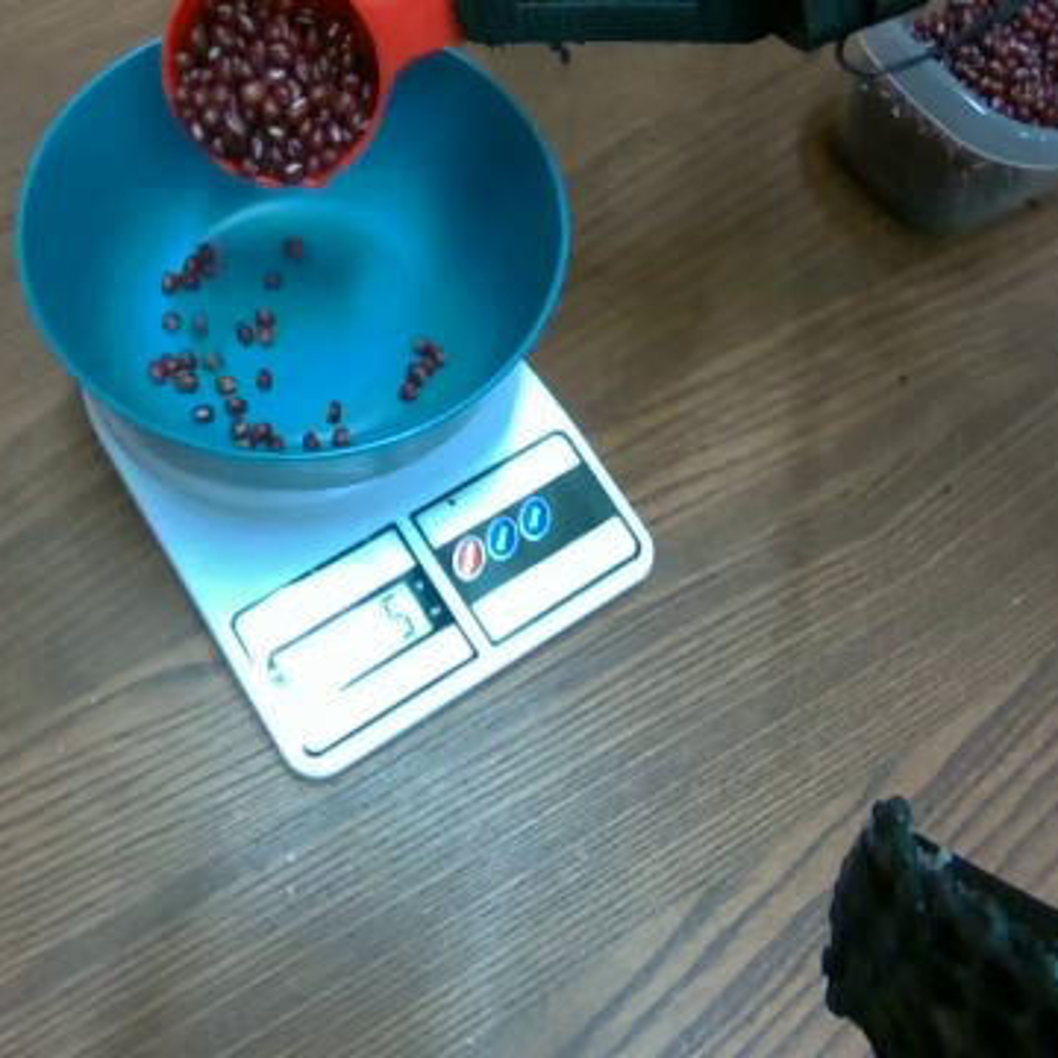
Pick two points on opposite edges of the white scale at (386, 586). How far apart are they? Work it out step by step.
True span ≈ 15.0 cm
Edges: (193, 596), (547, 392)
Span in the image = sqrt((547 - 193)^2 + (596 - 392)^2) = 409 px
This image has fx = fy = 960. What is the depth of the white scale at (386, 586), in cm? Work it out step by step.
Distance = focal length * true span / span in the image = 960 * 15.0 / 409 = 35.2 cm
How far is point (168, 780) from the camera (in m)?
0.33
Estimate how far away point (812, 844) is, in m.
0.33
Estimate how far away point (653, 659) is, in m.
0.35
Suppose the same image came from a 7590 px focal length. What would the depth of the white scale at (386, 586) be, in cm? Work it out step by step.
Distance = focal length * true span / span in the image = 7590 * 15.0 / 409 = 278.4 cm
